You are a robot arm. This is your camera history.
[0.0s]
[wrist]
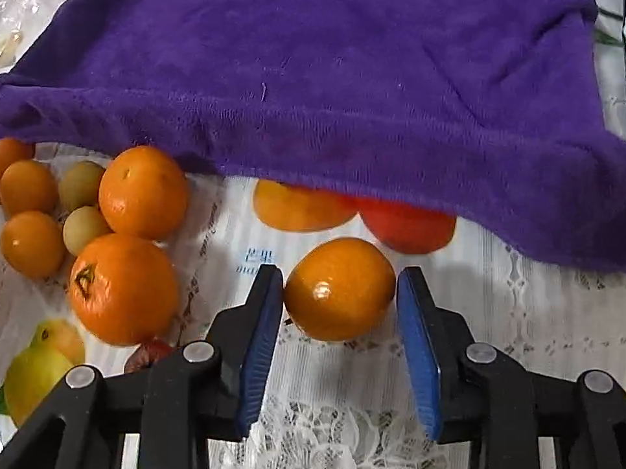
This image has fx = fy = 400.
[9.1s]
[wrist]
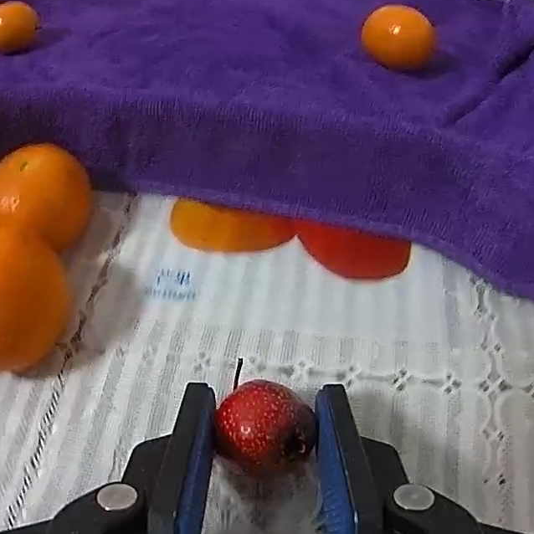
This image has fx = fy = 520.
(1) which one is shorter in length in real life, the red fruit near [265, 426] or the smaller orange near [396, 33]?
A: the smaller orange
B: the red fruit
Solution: B: the red fruit
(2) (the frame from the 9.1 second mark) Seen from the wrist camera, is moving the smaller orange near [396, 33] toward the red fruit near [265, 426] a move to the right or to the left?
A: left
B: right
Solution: A: left
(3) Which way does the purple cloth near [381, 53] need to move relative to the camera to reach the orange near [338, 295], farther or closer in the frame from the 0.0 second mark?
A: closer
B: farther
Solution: A: closer
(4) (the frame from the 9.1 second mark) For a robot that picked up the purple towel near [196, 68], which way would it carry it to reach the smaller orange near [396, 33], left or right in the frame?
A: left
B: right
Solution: B: right
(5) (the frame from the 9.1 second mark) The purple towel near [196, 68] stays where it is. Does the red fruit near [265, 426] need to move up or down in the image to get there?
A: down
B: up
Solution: B: up
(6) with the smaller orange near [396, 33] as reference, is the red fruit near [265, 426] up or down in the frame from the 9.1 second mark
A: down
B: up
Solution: A: down
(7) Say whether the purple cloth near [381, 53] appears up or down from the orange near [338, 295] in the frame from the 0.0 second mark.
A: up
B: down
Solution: A: up
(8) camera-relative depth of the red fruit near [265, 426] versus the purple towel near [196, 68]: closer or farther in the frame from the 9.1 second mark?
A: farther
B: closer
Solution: B: closer
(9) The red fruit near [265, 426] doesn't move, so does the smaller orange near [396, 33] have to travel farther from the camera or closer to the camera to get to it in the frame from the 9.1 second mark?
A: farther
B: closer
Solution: B: closer
